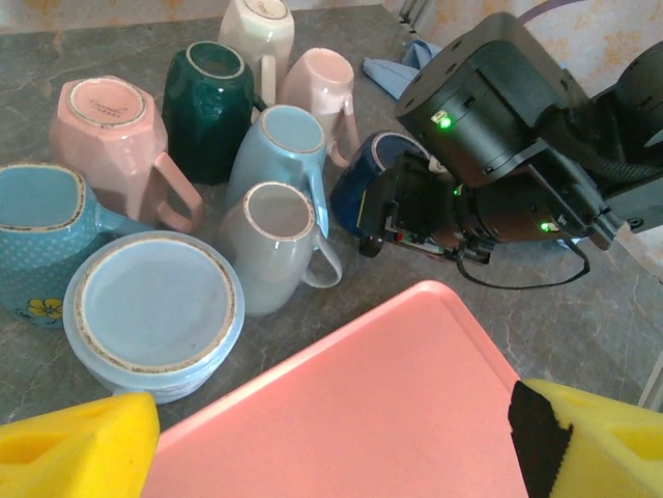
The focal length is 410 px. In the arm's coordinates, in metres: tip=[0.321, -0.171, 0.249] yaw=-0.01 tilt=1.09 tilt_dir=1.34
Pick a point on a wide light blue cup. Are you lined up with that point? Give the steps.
Wide light blue cup: at (155, 311)
Spot straight below the gripper: (204, 482)
Offset right in the picture ~ -0.052 m
Offset up in the picture ~ 0.081 m
Picture right, in the arm's axes = (cos(yaw), sin(yaw)) = (cos(-0.01), sin(-0.01)) = (1.000, -0.010)
Picture up, in the arm's axes = (-sin(yaw), cos(yaw)) = (0.010, 1.000)
Move = offset right * picture right + offset up * picture up = -0.052 * (1.000, -0.010) + 0.081 * (0.010, 1.000) = (-0.051, 0.082) m
New position = tip + move = (0.321, -0.171) + (-0.051, 0.082) = (0.270, -0.089) m
Distance to move = sqrt((-0.051)**2 + 0.082**2) = 0.097 m
Lined up (within 0.02 m)? 0.097 >= 0.02, so no
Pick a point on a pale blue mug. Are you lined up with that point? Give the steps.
Pale blue mug: at (285, 156)
Spot straight below the gripper: (204, 482)
Offset right in the picture ~ 0.014 m
Offset up in the picture ~ 0.219 m
Picture right, in the arm's axes = (cos(yaw), sin(yaw)) = (cos(-0.01), sin(-0.01)) = (1.000, -0.010)
Picture up, in the arm's axes = (-sin(yaw), cos(yaw)) = (0.010, 1.000)
Move = offset right * picture right + offset up * picture up = 0.014 * (1.000, -0.010) + 0.219 * (0.010, 1.000) = (0.016, 0.219) m
New position = tip + move = (0.321, -0.171) + (0.016, 0.219) = (0.337, 0.048) m
Distance to move = sqrt(0.016**2 + 0.219**2) = 0.220 m
Lined up (within 0.02 m)? 0.220 >= 0.02, so no
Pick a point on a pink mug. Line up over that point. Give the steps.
Pink mug: at (109, 130)
Spot straight below the gripper: (204, 482)
Offset right in the picture ~ -0.106 m
Offset up in the picture ~ 0.189 m
Picture right, in the arm's axes = (cos(yaw), sin(yaw)) = (cos(-0.01), sin(-0.01)) = (1.000, -0.010)
Picture up, in the arm's axes = (-sin(yaw), cos(yaw)) = (0.010, 1.000)
Move = offset right * picture right + offset up * picture up = -0.106 * (1.000, -0.010) + 0.189 * (0.010, 1.000) = (-0.104, 0.190) m
New position = tip + move = (0.321, -0.171) + (-0.104, 0.190) = (0.217, 0.019) m
Distance to move = sqrt((-0.104)**2 + 0.190**2) = 0.217 m
Lined up before moving (within 0.02 m)? 0.217 >= 0.02, so no
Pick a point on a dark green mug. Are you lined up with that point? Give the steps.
Dark green mug: at (207, 99)
Spot straight below the gripper: (204, 482)
Offset right in the picture ~ -0.054 m
Offset up in the picture ~ 0.261 m
Picture right, in the arm's axes = (cos(yaw), sin(yaw)) = (cos(-0.01), sin(-0.01)) = (1.000, -0.010)
Picture up, in the arm's axes = (-sin(yaw), cos(yaw)) = (0.010, 1.000)
Move = offset right * picture right + offset up * picture up = -0.054 * (1.000, -0.010) + 0.261 * (0.010, 1.000) = (-0.051, 0.262) m
New position = tip + move = (0.321, -0.171) + (-0.051, 0.262) = (0.270, 0.091) m
Distance to move = sqrt((-0.051)**2 + 0.262**2) = 0.267 m
Lined up (within 0.02 m)? 0.267 >= 0.02, so no
